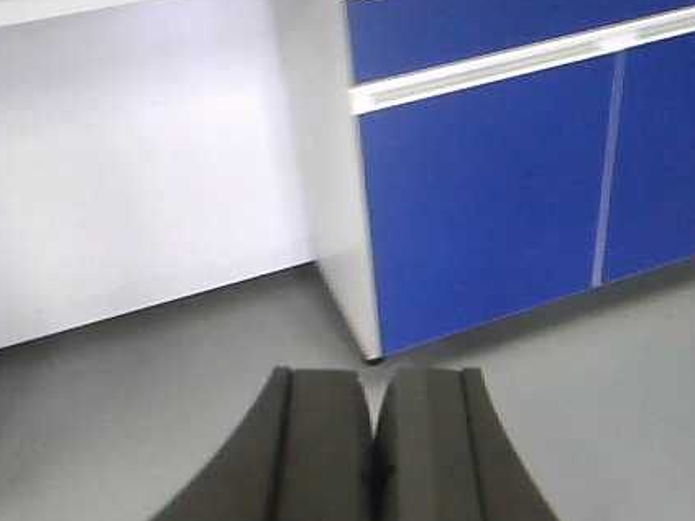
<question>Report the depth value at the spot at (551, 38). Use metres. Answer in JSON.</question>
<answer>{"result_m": 0.997}</answer>
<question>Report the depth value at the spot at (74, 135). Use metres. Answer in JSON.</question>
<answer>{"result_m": 1.240}</answer>
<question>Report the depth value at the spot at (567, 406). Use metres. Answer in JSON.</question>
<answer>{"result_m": 1.256}</answer>
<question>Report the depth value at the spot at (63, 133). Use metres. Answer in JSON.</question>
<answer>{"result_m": 1.233}</answer>
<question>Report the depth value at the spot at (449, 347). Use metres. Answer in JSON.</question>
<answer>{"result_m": 1.301}</answer>
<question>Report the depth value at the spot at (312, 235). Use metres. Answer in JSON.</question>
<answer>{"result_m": 1.423}</answer>
